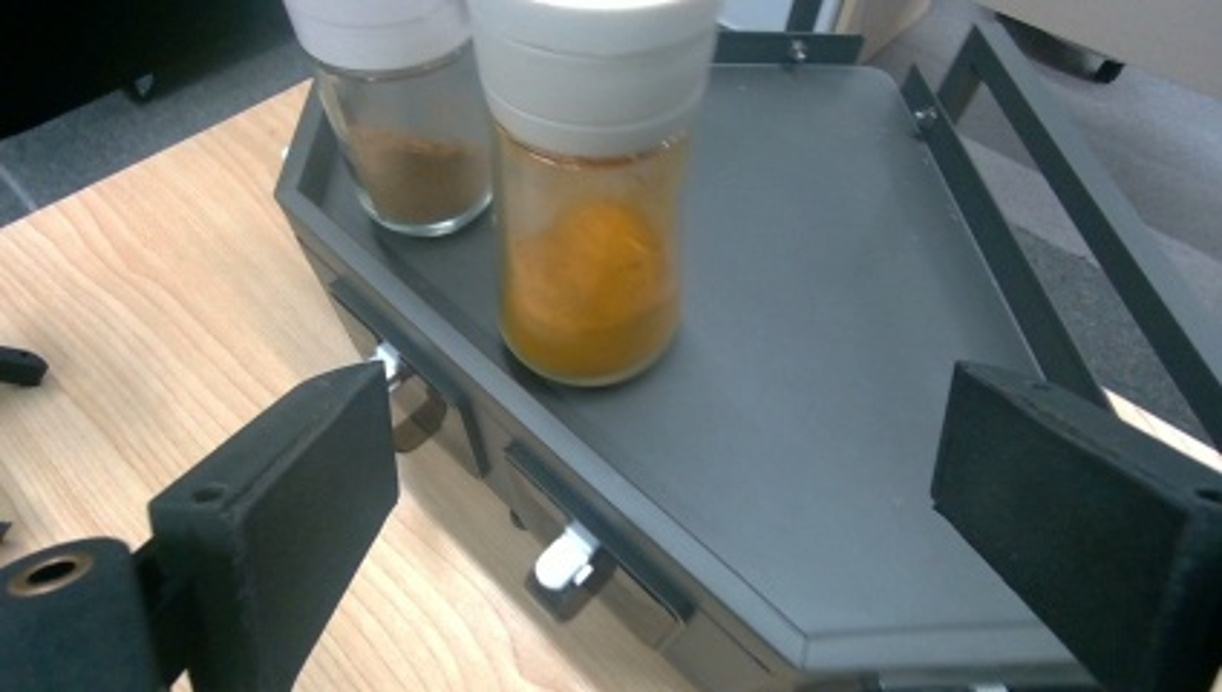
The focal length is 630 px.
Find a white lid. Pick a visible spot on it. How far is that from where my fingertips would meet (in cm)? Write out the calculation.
Where the fingertips would meet: pixel (659, 383), depth ≈ 11.2 cm
White lid: pixel (592, 64), depth ≈ 11.8 cm
Forward = object depth - fingertip depth = 11.8 - 11.2 = 0.6 cm
Right of the fingertips ≈ -1.2 cm
Down from the fingertips ≈ -6.0 cm
Distance = √(forward² + right² + down²) = √(0.6² + (-1.2)² + (-6.0)²) = 6.1 cm
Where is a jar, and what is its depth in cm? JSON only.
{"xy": [387, 47], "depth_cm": 17.6}
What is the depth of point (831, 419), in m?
0.210
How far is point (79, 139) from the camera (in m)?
1.285
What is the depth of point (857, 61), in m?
0.325
